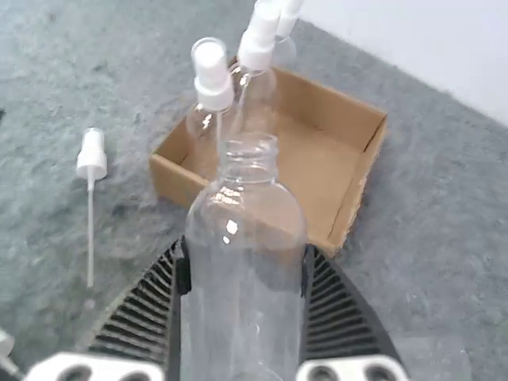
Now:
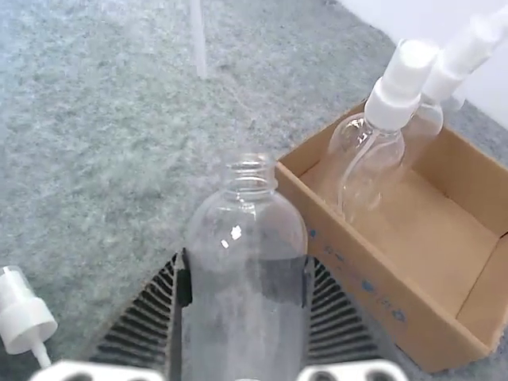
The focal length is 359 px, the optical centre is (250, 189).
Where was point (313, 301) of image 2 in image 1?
on the gripper
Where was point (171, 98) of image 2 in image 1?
[55, 114]
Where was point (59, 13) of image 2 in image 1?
out of view
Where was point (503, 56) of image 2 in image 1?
out of view
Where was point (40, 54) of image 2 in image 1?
out of view
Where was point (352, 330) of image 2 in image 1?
on the gripper
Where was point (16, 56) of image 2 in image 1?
out of view
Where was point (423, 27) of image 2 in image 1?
out of view
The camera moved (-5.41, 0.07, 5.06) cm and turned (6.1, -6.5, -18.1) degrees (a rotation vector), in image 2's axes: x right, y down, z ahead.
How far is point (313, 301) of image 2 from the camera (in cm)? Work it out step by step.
Match in image 1: it moves with the camera, so can't triangulate
Depth ~ 10.5 cm
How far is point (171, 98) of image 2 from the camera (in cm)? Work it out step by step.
Match in image 1: (55, 114)
Lens distortion: small
Without the rotation = (55, 114) rotated by (-6.1, 6.5, 18.1) degrees = (132, 109)
Disparity in x = 132 - 171 = -39 px
Pixels from centre = 132 - 250 = -118 px
Depth = (focal length * move right - pixels from centre * move ahead) / disparity = (359 * (-5.41) - (-118) * 5.06) / (-39) = (-1942.19 - (-597.08)) / (-39) = -1345.11 / (-39) = 34.5 cm
